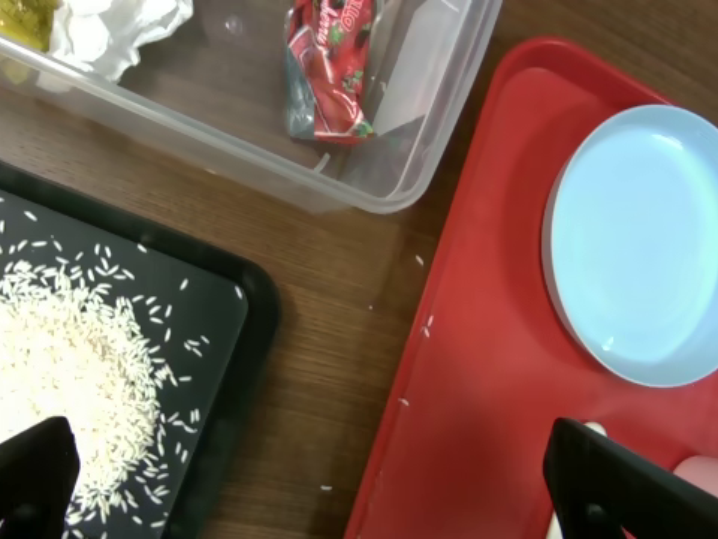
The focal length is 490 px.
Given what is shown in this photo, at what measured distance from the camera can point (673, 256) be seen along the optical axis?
36.2 centimetres

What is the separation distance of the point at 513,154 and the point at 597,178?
0.064 meters

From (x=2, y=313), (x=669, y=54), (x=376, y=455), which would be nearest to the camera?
(x=2, y=313)

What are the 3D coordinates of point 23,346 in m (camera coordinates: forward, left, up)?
(0.218, 0.161, -0.037)

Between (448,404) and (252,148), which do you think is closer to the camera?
(252,148)

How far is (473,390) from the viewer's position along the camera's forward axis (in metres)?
0.306

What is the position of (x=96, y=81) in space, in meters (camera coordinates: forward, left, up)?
(0.155, 0.088, 0.063)

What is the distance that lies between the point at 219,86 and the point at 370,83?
0.087 metres

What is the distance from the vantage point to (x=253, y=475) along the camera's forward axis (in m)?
0.260

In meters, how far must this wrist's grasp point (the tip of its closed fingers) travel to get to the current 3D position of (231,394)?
0.172

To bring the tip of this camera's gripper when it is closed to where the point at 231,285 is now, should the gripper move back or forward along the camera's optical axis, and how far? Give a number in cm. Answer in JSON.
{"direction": "forward", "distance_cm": 16.0}

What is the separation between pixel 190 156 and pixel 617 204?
0.280m

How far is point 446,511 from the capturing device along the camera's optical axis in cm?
29.8

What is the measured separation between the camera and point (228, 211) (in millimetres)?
257

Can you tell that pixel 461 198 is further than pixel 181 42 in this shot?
Yes

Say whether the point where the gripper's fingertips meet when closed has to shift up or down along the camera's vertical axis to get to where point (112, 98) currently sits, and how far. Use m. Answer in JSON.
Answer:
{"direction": "up", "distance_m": 0.092}

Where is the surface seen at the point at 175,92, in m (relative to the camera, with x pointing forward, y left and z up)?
(0.248, 0.097, 0.094)

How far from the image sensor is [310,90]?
234 millimetres

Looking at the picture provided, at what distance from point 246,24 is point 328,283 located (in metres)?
0.151

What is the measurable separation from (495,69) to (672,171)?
0.524 feet

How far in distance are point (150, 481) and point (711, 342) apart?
37.6 cm

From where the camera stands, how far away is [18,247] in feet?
0.715

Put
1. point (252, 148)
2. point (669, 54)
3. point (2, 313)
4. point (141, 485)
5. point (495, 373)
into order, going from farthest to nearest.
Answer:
point (669, 54), point (495, 373), point (141, 485), point (2, 313), point (252, 148)

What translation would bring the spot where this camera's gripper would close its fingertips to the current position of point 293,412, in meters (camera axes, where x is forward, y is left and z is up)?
(0.174, 0.027, -0.046)

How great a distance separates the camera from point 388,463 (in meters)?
0.286

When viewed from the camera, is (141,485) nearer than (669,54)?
Yes

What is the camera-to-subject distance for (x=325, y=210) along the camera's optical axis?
273 millimetres
